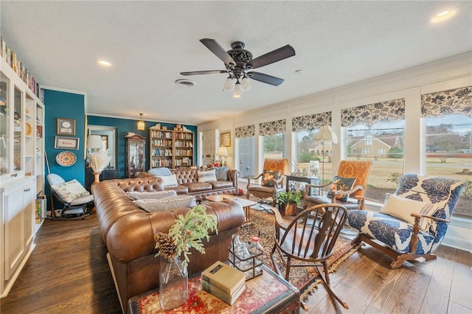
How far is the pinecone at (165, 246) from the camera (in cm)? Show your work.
Edge pixels: (165, 232), (165, 258)
True span: about 13.3 cm
Apparent span = 258 - 232 = 26 px
Focal length: about 200 px
Distance from the camera = focal length * true span / apparent span = 200 * 13.3 / 26 = 102.3 cm
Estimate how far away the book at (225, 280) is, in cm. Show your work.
Edge pixels: (206, 269), (240, 286)
True span: about 21.0 cm
Apparent span = sqrt((240 - 206)^2 + (286 - 269)^2) = 38 px
Distance from the camera = focal length * true span / apparent span = 200 * 21.0 / 38 = 110.5 cm
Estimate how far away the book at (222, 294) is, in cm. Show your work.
Edge pixels: (201, 286), (245, 288)
True span: about 23.4 cm
Apparent span = sqrt((245 - 201)^2 + (288 - 286)^2) = 44 px
Distance from the camera = focal length * true span / apparent span = 200 * 23.4 / 44 = 106.4 cm
